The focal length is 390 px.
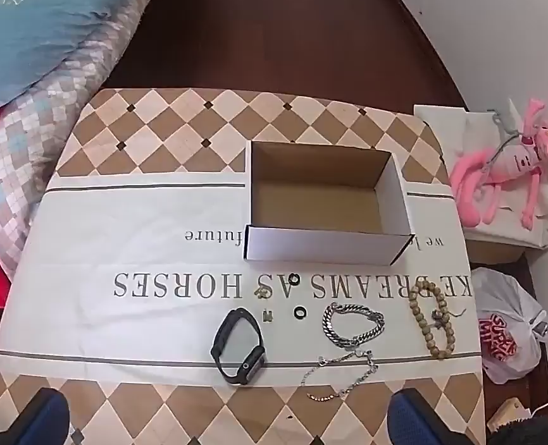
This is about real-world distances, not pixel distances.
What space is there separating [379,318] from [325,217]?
0.463 ft

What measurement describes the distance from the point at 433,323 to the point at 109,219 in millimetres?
412

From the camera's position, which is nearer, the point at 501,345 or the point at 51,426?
the point at 51,426

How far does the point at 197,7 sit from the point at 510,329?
1800mm

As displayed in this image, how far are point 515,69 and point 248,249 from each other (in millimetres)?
1093

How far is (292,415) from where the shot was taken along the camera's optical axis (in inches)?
13.75

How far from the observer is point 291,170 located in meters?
0.488

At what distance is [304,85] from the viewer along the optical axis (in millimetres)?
1368

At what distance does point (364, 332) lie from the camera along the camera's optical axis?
403 millimetres

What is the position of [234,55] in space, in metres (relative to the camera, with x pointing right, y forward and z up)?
(-0.138, 1.435, 0.667)

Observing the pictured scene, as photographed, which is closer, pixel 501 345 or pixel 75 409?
pixel 75 409

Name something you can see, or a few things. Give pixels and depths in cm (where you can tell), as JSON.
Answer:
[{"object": "silver chain bracelet", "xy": [352, 325]}, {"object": "black smart band", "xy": [238, 345]}, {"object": "thin silver necklace", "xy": [340, 376]}, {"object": "cloth-covered table", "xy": [159, 443], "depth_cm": 31.7}, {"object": "open empty cardboard box", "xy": [323, 201], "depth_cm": 49.4}, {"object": "wooden bead bracelet", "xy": [431, 320]}]

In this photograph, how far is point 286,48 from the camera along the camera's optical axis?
1.502 m

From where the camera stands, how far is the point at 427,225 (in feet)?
1.633

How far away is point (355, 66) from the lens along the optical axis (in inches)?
58.67

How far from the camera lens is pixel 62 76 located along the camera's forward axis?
58.4 centimetres

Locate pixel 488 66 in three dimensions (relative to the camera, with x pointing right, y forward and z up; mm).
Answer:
(748, 1123, 561)
